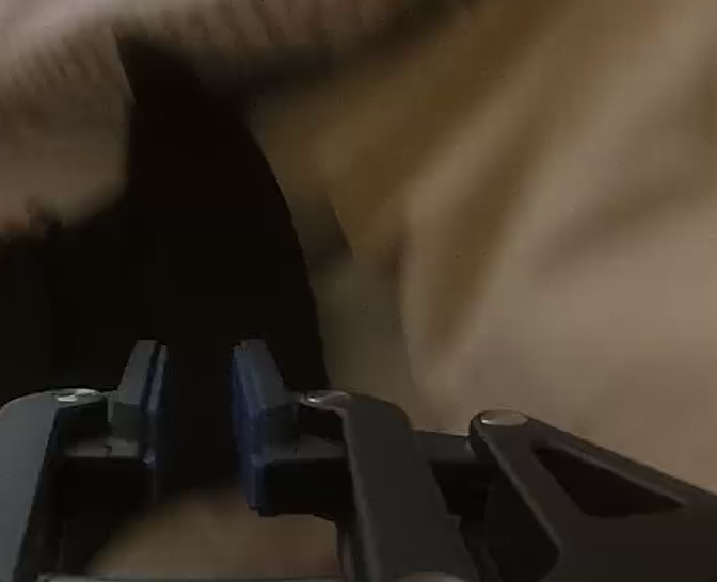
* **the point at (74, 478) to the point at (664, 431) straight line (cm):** 9
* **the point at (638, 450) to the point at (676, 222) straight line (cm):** 4
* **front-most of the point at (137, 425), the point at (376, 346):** point at (137, 425)
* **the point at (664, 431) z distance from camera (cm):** 12
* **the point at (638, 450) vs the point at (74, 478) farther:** point at (638, 450)
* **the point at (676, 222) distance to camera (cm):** 13
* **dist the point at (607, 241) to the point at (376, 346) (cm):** 7
